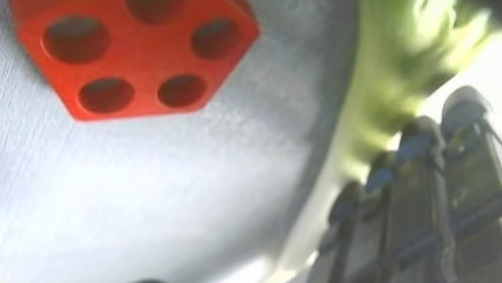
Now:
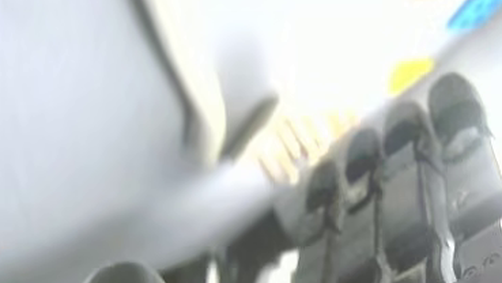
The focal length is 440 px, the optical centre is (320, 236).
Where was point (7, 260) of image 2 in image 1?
out of view
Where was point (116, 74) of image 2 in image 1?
[236, 266]
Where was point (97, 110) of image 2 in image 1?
out of view
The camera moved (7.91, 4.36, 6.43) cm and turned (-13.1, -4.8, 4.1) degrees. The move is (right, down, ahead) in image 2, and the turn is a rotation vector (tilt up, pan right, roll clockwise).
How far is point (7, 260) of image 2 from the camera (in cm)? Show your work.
Match in image 1: out of view, so can't triangulate
Depth by eye ~ 43.2 cm
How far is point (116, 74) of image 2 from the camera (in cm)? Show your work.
Match in image 1: (236, 266)
Lens distortion: small
With the camera's turn undone = (236, 266) rotated by (13.1, 4.8, -4.1) degrees = (272, 170)
Shift in x = 272 - 116 = 156 px
Pixels from centre = 272 - 320 = -48 px
Depth = (focal length * move right - pixels from centre * move ahead) / shift = (440 * 7.91 - (-48) * 6.43) / 156 = (3480.4 - (-308.64)) / 156 = 3789.04 / 156 = 24.3 cm
